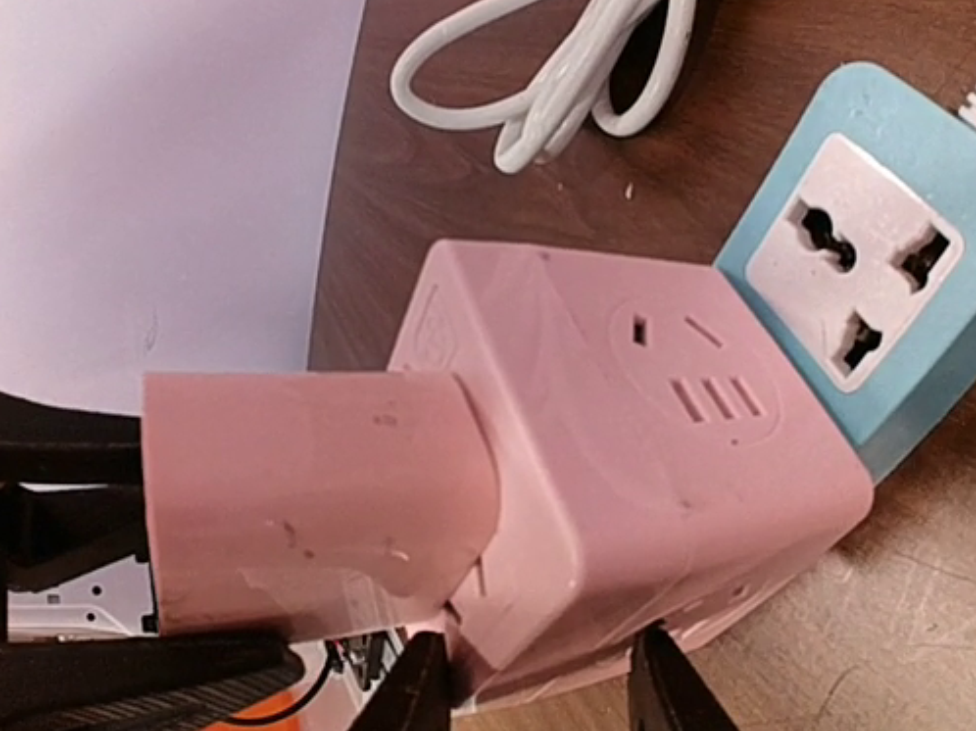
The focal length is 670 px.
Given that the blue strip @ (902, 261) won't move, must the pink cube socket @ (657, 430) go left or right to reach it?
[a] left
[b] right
b
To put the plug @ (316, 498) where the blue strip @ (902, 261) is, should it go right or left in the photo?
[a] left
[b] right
b
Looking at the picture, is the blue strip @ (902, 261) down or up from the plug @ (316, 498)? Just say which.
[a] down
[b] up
b
